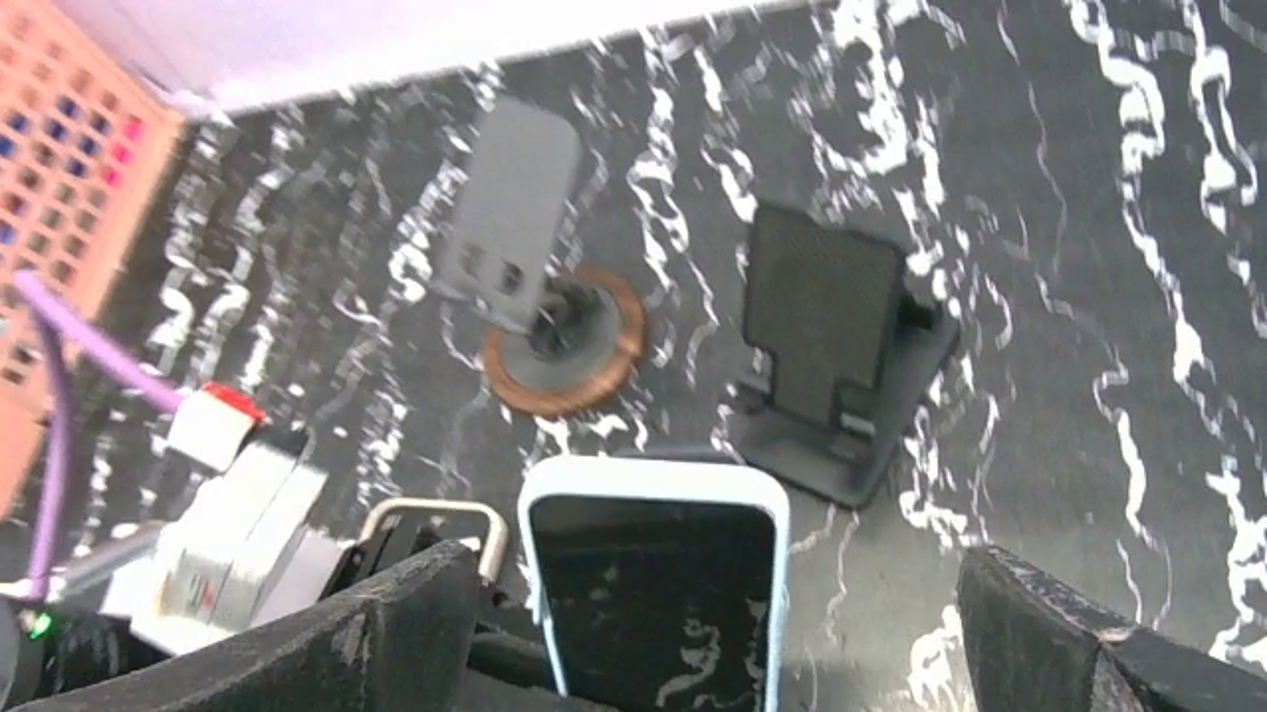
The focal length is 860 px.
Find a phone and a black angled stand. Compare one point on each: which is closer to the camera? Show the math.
Phone: at (655, 532), depth ≈ 23.9 cm
Black angled stand: at (853, 342), depth ≈ 34.7 cm
Comparison: 23.9 < 34.7
Closer to the camera: phone
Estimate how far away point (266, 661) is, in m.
0.089
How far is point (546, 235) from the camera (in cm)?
39.3
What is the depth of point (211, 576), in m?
0.228
